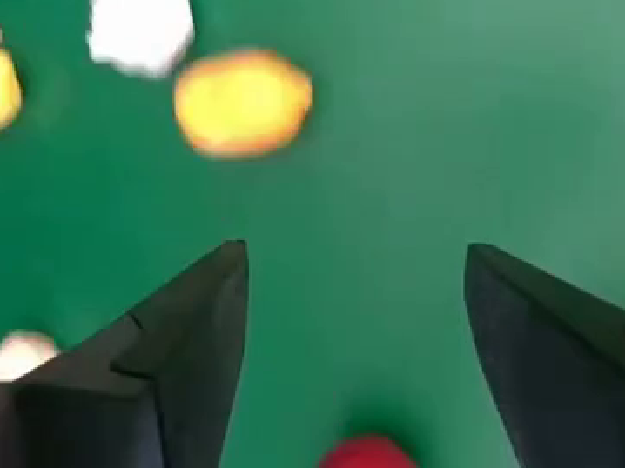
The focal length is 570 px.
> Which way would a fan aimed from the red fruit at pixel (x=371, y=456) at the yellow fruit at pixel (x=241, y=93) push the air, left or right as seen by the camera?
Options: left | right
left
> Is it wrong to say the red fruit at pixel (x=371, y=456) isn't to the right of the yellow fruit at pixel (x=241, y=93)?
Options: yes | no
yes
